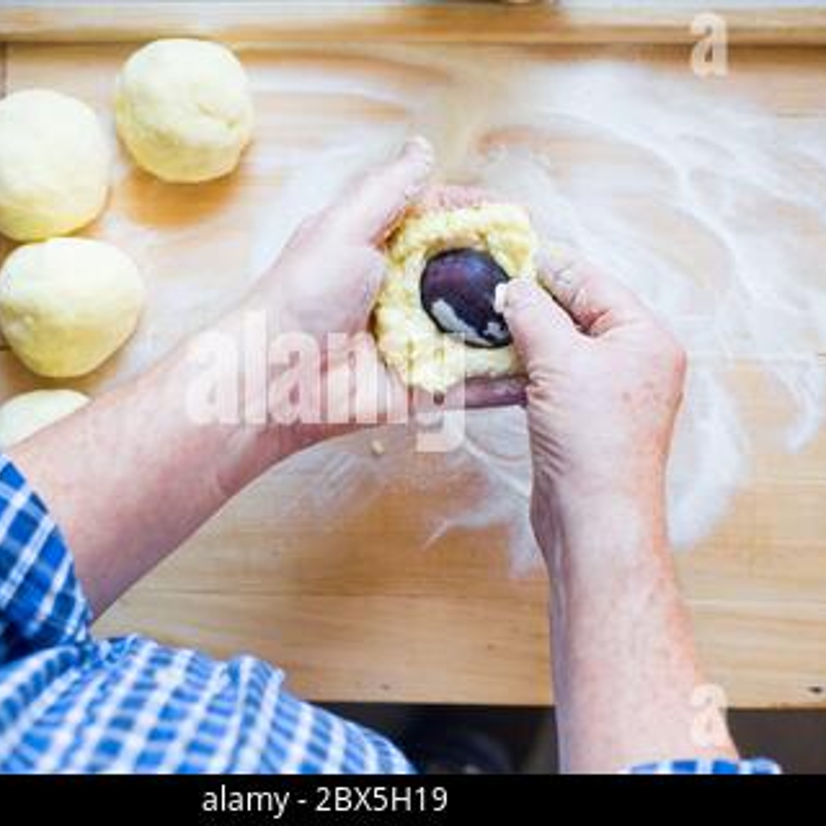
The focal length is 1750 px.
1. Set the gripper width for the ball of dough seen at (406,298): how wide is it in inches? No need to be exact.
Probably around 3 in.
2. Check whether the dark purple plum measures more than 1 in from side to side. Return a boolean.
True
